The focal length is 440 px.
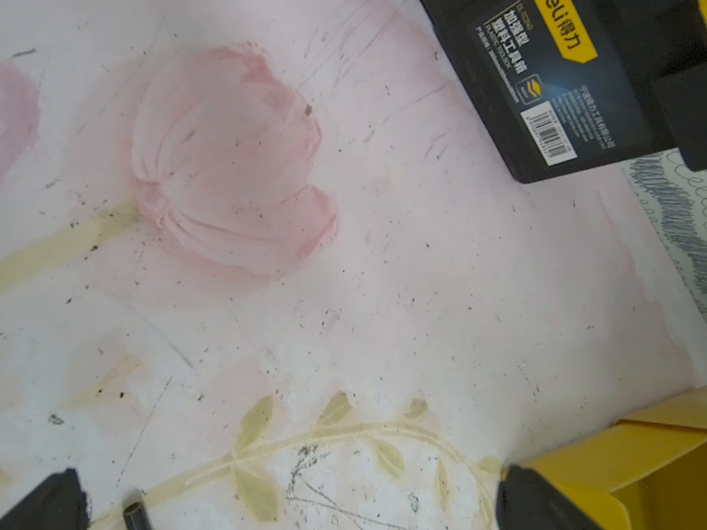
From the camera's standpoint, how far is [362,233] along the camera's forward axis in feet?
0.829

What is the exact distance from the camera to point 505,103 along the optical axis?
0.320 m

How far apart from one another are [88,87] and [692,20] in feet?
0.930

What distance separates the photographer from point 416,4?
31.2 centimetres

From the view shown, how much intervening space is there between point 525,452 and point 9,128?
339 mm

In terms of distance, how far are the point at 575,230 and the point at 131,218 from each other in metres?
0.367

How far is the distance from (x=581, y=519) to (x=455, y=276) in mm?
220

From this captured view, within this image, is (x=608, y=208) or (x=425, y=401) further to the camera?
(x=608, y=208)

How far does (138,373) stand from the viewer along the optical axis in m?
0.168

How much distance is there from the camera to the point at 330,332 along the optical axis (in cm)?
23.1

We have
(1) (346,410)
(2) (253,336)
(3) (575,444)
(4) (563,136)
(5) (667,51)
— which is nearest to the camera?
(2) (253,336)

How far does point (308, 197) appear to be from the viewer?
23.2 centimetres

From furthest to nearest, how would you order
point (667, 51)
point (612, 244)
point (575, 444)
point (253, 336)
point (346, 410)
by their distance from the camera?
point (612, 244), point (575, 444), point (667, 51), point (346, 410), point (253, 336)

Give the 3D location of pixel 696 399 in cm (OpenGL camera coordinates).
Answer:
(30.4, -11.3, -45.4)

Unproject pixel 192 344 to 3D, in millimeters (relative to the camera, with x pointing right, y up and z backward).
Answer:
(-69, -31, -183)

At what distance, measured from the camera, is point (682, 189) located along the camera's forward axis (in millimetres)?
522

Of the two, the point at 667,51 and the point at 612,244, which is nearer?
the point at 667,51

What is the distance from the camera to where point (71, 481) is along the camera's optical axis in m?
0.087

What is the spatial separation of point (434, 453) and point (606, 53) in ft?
0.765

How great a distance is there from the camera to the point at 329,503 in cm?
21.7

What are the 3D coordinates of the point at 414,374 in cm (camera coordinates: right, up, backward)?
(3.2, -5.8, -26.5)

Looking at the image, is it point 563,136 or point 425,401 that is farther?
point 563,136

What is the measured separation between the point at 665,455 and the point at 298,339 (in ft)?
0.817
